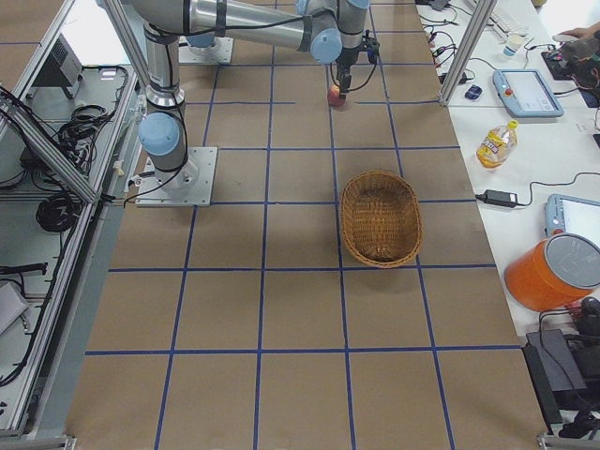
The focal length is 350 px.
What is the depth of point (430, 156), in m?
1.272
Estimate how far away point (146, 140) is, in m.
1.020
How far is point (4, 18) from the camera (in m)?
1.656
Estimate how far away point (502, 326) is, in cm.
97.1
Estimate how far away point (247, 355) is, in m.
0.940
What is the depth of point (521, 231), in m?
1.208
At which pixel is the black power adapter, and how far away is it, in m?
(505, 198), 1.254 m
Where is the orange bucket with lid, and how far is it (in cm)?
(562, 271), 91.6 cm
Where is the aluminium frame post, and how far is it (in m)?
(481, 18), 1.101 m
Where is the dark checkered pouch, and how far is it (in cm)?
(473, 92), 152.0 cm
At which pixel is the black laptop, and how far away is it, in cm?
(555, 373), 90.6 cm
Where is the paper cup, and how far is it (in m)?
(510, 49), 1.647 m
